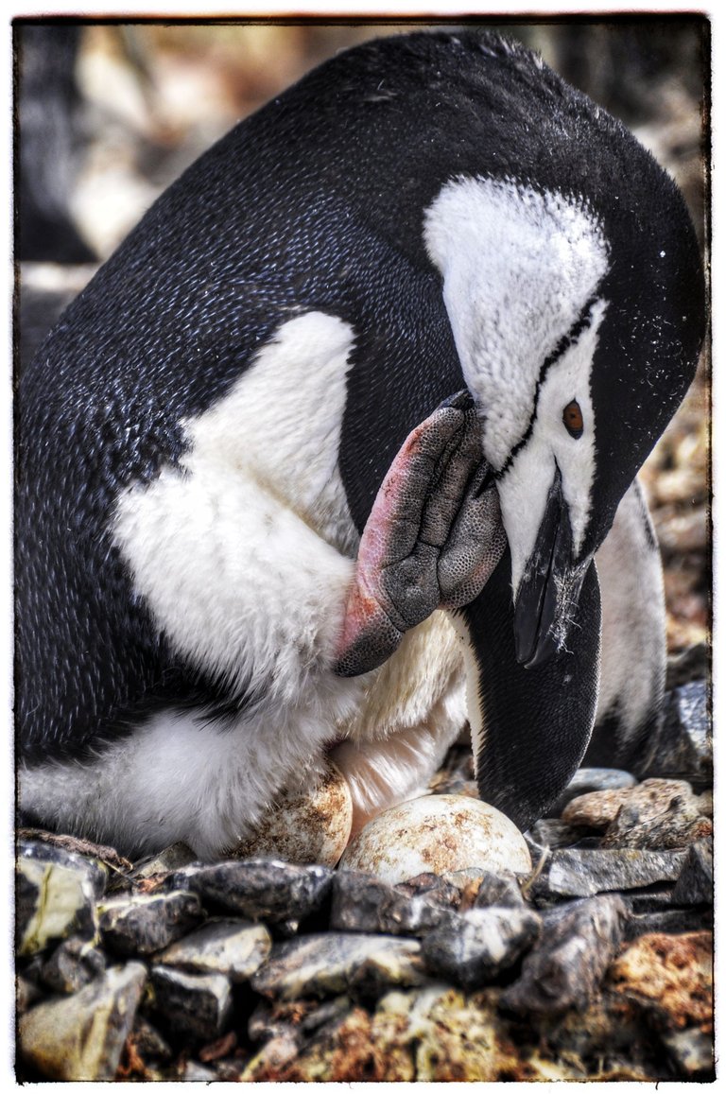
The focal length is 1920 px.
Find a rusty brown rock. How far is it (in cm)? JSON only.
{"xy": [669, 978], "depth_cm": 65.6}
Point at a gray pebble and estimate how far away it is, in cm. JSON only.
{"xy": [325, 962], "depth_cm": 64.8}
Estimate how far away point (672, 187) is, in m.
0.712
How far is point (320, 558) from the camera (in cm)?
72.4
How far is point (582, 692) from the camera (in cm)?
76.8
